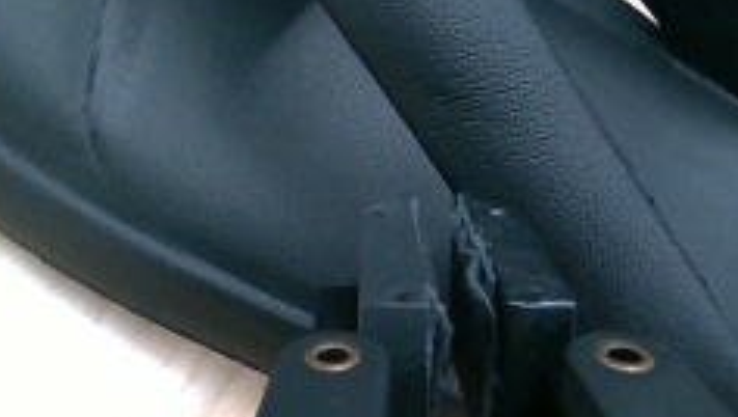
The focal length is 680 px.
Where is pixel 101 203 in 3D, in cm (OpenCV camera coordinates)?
(-3.9, -0.1, 9.9)

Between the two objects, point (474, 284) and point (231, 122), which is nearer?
point (474, 284)

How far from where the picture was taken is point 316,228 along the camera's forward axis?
0.121 meters

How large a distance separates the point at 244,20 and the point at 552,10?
8.6 centimetres

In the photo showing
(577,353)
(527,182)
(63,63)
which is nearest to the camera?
(577,353)

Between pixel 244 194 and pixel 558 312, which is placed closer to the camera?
pixel 558 312

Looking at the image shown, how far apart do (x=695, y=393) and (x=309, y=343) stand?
40 mm

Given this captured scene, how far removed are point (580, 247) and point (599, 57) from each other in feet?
0.326

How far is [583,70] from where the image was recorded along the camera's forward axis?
175 mm

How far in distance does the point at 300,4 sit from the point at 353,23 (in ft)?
0.194

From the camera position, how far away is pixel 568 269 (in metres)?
0.096

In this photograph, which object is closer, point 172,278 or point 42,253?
point 172,278

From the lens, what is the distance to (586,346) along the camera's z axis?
0.239ft

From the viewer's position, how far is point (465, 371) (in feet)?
0.291

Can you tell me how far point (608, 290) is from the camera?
3.75 inches

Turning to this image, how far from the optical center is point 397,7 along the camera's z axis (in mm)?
89

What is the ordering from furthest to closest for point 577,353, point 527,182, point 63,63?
point 63,63 → point 527,182 → point 577,353

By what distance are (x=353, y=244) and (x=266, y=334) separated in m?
0.028

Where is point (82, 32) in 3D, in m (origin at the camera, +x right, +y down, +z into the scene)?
(-0.051, -0.031, 0.122)

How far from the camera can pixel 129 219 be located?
100mm

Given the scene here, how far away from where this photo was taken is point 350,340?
7.5 cm

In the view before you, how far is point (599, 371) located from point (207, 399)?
0.077 metres

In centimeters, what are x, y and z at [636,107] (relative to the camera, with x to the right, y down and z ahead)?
(6.9, -2.6, 17.5)
